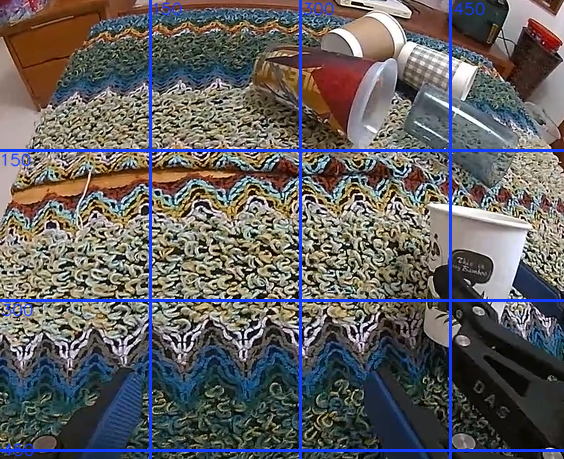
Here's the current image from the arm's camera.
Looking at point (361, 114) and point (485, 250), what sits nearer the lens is point (485, 250).
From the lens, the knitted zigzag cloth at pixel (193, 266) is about 9.1 inches away.
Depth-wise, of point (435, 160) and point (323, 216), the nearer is point (323, 216).
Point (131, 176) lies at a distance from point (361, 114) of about 7.5 inches.
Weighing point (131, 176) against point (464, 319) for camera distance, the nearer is point (464, 319).
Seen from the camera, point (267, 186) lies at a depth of 10.7 inches.
